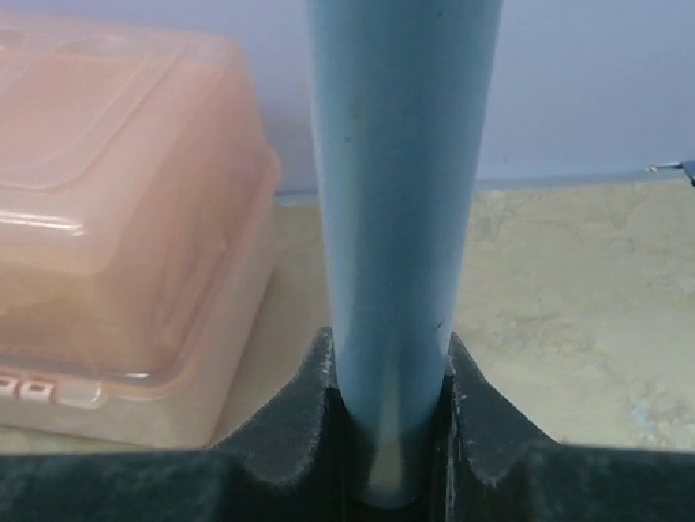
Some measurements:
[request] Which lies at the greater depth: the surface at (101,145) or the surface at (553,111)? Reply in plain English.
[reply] The surface at (553,111) sits farther back.
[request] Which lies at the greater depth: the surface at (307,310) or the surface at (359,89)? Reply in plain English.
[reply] The surface at (307,310) sits farther back.
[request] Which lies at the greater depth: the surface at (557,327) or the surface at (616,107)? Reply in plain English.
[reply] The surface at (616,107) sits farther back.
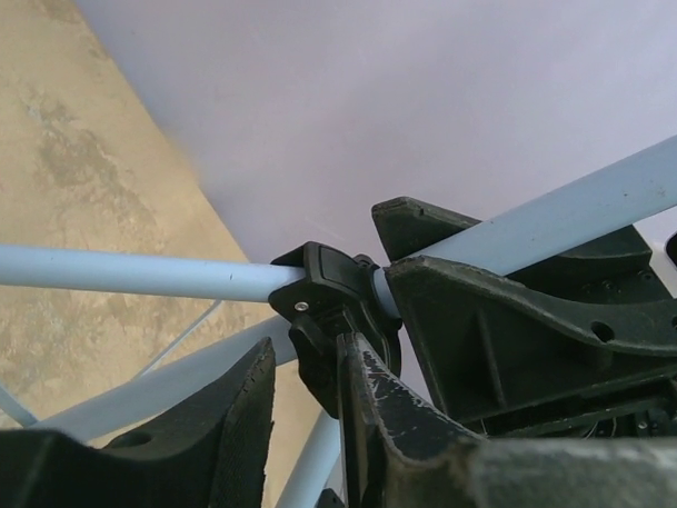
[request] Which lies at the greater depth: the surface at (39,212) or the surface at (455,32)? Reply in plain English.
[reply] The surface at (455,32) sits farther back.
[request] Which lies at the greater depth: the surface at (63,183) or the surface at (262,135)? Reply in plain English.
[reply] The surface at (262,135) sits farther back.
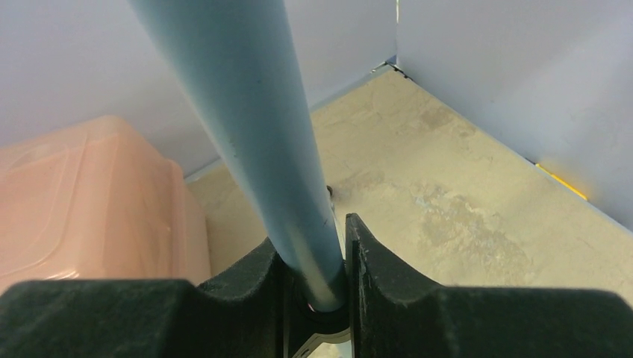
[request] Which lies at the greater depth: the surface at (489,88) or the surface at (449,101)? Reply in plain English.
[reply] The surface at (449,101) sits farther back.
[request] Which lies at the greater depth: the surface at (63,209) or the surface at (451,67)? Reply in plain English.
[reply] The surface at (451,67) sits farther back.
